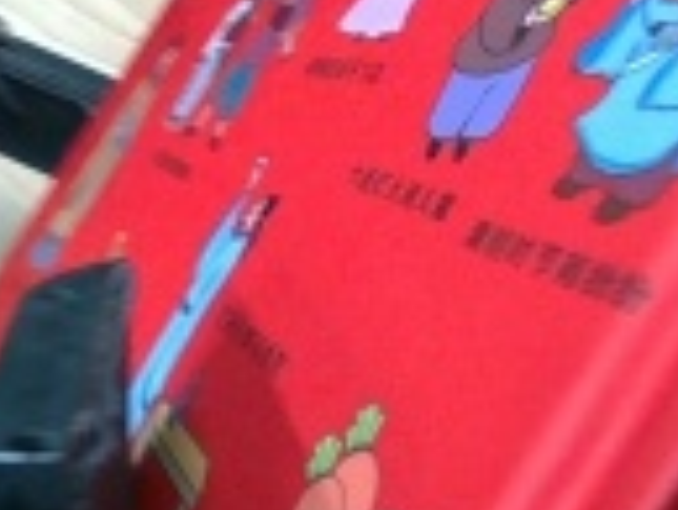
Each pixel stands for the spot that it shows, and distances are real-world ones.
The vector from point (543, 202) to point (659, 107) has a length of 0.01 m.
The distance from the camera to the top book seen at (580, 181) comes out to 0.07 m.
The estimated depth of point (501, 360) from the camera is 0.07 m.
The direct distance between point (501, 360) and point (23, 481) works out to 0.03 m.
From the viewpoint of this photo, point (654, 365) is 0.06 m away.
